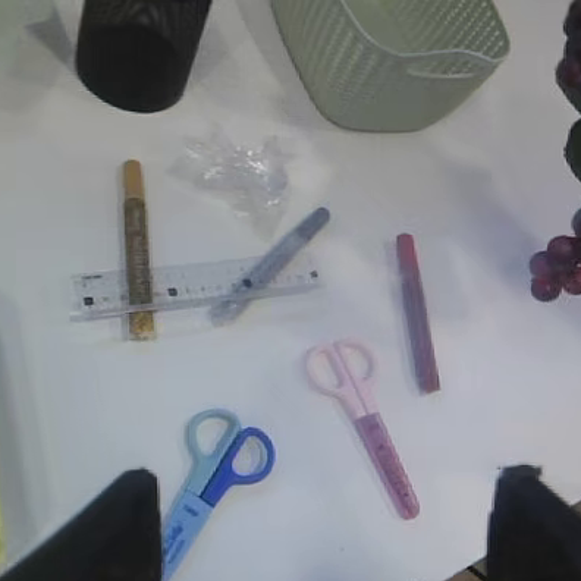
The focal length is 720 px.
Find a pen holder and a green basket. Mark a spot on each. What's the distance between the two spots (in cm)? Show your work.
Pen holder: pixel (138, 44), depth ≈ 46.6 cm
Green basket: pixel (382, 65), depth ≈ 51.8 cm
Difference in the image plane ≈ 16.1 cm
Depth difference = 51.8 - 46.6 = 5.2 cm
Straight-line distance = √(difference in the image plane² + depth difference²) = √(16.1² + 5.2²) = 16.9 cm
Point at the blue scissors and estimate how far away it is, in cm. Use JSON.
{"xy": [213, 476], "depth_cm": 40.1}
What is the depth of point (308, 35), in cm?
55.9
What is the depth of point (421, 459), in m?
0.47
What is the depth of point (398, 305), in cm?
52.0
